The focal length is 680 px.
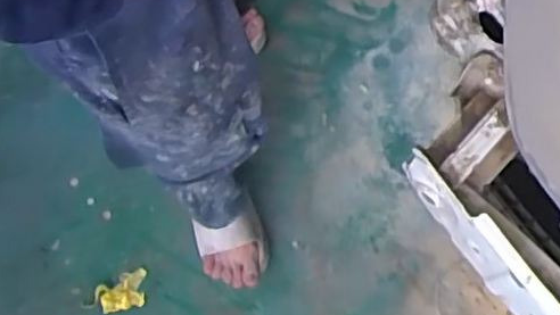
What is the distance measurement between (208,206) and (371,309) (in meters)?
0.37

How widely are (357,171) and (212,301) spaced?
0.35 m

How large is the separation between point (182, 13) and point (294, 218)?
2.472 ft

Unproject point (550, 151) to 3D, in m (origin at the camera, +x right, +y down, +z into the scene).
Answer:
(0.151, -0.003, 0.374)

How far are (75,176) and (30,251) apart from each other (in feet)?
0.51

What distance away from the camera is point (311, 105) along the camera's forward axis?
128.6 cm

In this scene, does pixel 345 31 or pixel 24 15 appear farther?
pixel 345 31

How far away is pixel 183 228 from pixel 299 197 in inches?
8.64

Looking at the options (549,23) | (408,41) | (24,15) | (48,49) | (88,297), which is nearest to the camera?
(24,15)

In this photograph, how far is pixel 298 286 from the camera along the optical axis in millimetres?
1200

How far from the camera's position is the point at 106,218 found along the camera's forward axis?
48.69 inches

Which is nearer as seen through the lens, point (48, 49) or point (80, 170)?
point (48, 49)

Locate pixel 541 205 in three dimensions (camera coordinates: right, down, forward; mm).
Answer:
(375, 68, 961)

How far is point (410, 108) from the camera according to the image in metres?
1.28

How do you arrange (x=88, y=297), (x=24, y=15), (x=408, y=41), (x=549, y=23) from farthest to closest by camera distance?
(x=408, y=41)
(x=88, y=297)
(x=549, y=23)
(x=24, y=15)

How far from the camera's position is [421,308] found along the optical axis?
1190 mm

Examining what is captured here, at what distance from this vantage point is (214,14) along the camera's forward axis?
0.54 m

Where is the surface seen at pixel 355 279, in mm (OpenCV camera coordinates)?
(135, 218, 1207)

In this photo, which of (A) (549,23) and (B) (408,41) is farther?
(B) (408,41)

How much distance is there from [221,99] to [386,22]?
0.78 m

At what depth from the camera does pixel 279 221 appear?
3.988ft

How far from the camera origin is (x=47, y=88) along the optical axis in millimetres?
1343

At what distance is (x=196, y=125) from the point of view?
0.63 m
